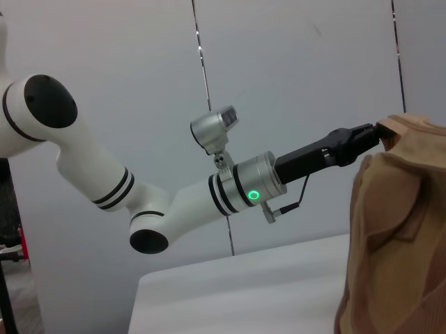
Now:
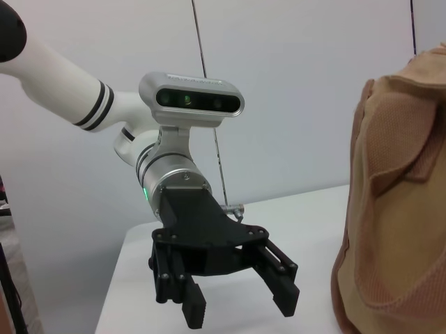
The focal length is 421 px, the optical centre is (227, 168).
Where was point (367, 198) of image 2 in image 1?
[364, 254]
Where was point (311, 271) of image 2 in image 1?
[313, 318]
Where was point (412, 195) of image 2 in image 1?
[401, 252]
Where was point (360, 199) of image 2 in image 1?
[358, 254]
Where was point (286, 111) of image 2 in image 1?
hidden
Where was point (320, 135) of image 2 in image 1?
[323, 189]
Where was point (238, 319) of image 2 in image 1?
out of view
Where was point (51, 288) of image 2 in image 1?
out of view
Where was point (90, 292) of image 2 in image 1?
out of view
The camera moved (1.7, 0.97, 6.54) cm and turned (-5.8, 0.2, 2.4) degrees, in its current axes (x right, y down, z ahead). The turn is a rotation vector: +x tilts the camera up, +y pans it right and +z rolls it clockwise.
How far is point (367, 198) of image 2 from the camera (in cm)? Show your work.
Same point in image 1: (364, 254)
Lens distortion: small
Without the rotation = (364, 254) rotated by (5.8, -0.2, -2.4) degrees = (363, 205)
Shift in y = 205 - 198 = 7 px, too small to triangulate
Estimated depth ~ 32.8 cm
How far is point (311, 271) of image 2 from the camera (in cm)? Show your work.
Same point in image 1: (313, 318)
Lens distortion: small
Without the rotation = (313, 318) rotated by (5.8, -0.2, -2.4) degrees = (314, 268)
Shift in x = 314 - 311 = 3 px, too small to triangulate
Estimated depth ~ 51.3 cm
